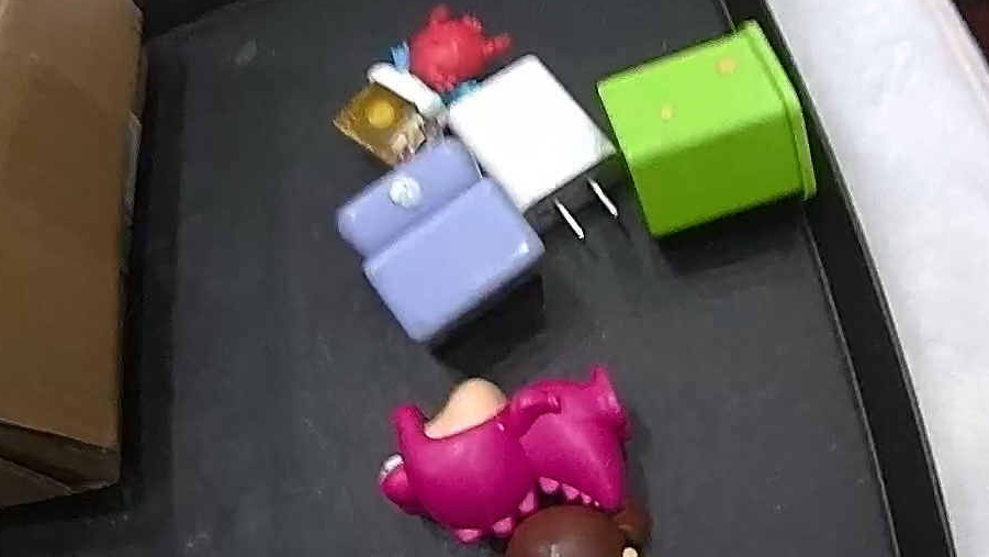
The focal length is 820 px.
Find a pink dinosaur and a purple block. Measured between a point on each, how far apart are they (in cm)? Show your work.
Pink dinosaur: at (475, 465), depth ≈ 19.3 cm
Purple block: at (475, 246), depth ≈ 20.2 cm
Gap in the image plane ≈ 5.4 cm
Depth gap = 20.2 - 19.3 = 0.9 cm
Straight-line distance = √(gap in the image plane² + depth gap²) = √(5.4² + 0.9²) = 5.5 cm
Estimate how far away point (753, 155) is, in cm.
19.5
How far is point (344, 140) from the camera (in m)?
0.263
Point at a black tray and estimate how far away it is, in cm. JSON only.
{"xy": [779, 455], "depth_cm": 20.8}
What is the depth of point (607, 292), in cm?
23.0
